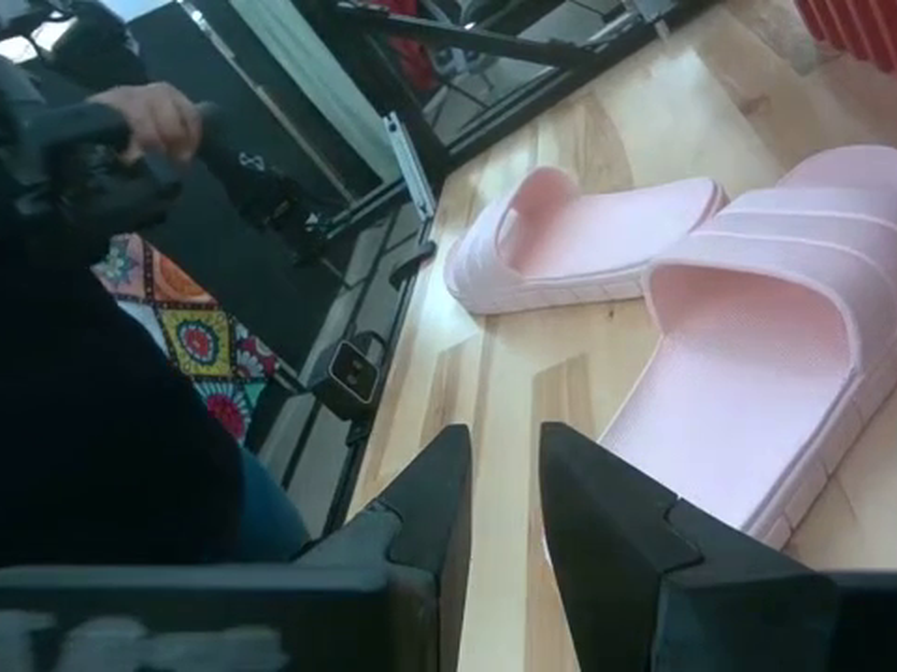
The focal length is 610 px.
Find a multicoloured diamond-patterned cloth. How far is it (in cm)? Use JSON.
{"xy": [219, 355], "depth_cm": 281.9}
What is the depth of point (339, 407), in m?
0.47
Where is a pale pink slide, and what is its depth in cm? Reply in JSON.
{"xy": [797, 381], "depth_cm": 23.0}
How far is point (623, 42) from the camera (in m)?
0.70
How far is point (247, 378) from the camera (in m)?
2.90
